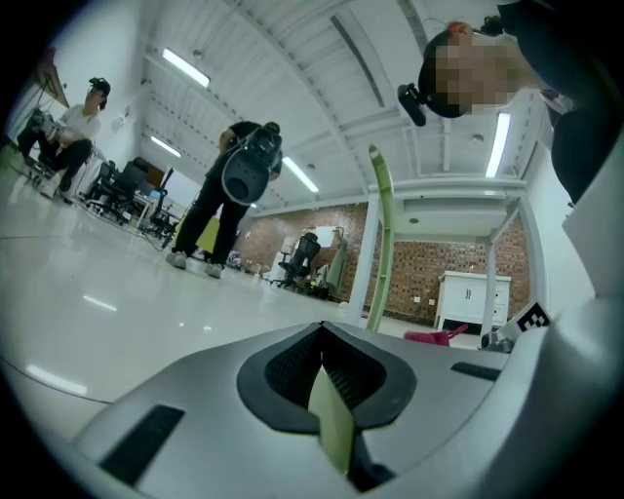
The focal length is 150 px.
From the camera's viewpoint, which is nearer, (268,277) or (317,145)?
(317,145)

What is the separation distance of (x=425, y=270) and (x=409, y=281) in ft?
1.149

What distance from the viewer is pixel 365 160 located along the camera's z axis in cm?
281.0

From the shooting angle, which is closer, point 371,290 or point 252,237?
point 371,290

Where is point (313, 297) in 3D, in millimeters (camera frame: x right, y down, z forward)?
(-85, 901, 2682)

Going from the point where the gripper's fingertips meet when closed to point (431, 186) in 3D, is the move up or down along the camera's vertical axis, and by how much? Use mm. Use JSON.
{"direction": "up", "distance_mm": 353}

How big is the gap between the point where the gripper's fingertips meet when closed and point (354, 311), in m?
0.528

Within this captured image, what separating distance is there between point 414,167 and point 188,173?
7.379 m

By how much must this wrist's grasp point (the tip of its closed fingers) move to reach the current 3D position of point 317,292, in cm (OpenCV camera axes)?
(-2.0, 78.9, 269.6)

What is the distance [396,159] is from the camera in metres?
2.502

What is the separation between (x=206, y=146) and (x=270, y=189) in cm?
249.6

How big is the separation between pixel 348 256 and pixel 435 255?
67.12 inches

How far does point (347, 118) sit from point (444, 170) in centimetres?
202.9

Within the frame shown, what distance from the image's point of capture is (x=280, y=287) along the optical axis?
2.509 meters

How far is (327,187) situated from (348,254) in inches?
82.82

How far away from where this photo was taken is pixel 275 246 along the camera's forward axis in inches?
187.45

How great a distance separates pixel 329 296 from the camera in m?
2.987

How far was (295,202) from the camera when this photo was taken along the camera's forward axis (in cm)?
509.1

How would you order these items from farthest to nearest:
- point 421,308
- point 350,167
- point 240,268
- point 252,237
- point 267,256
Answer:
point 252,237 > point 267,256 > point 240,268 > point 350,167 > point 421,308

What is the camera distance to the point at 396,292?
7.822 feet

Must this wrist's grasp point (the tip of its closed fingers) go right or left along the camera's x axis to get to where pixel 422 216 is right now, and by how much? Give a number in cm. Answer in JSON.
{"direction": "right", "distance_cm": 53.4}

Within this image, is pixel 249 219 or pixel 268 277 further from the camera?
pixel 249 219

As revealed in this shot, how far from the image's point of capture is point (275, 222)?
5319mm

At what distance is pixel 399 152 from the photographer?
2.338 meters

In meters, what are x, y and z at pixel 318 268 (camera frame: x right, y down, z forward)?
(0.007, 0.359, 2.800)

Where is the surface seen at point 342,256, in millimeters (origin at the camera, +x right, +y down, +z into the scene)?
(480, 137, 2833)

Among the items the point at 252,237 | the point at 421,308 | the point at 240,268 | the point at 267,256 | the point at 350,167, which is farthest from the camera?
the point at 252,237
